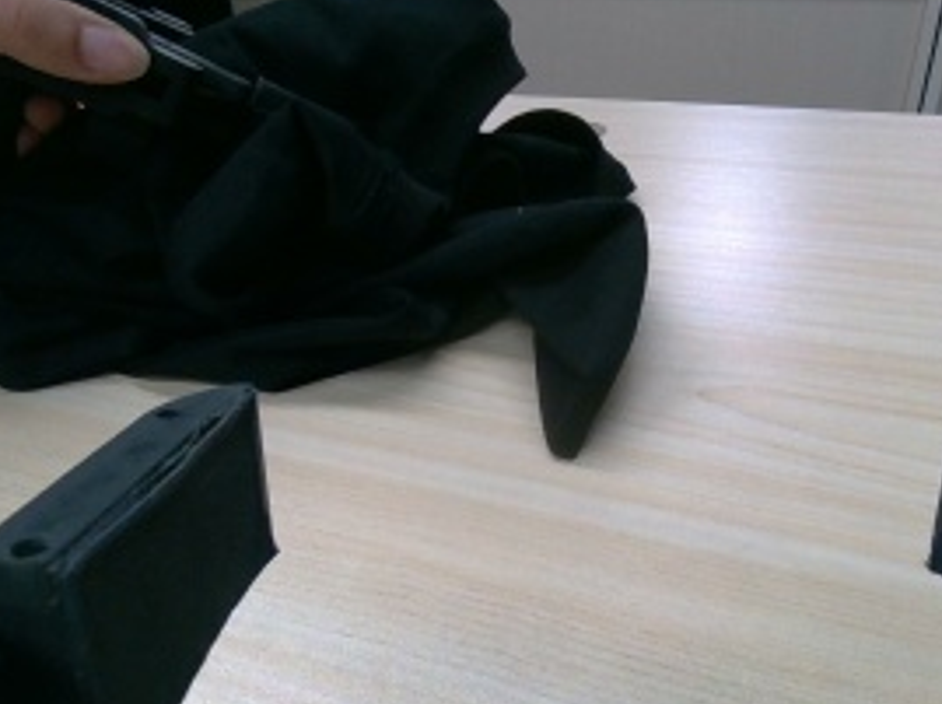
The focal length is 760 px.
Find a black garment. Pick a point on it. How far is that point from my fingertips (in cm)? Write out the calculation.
Where the fingertips would meet: at (591, 408), depth ≈ 11.2 cm
Black garment: at (267, 253), depth ≈ 23.3 cm
Ahead = object depth - fingertip depth = 23.3 - 11.2 = 12.1 cm
Right of the fingertips ≈ -8.9 cm
Down from the fingertips ≈ -4.0 cm
Distance = √(ahead² + right² + down²) = √(12.1² + (-8.9)² + (-4.0)²) = 15.5 cm
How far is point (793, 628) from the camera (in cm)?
15.8
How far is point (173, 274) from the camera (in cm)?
22.5
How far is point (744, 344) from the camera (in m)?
0.255
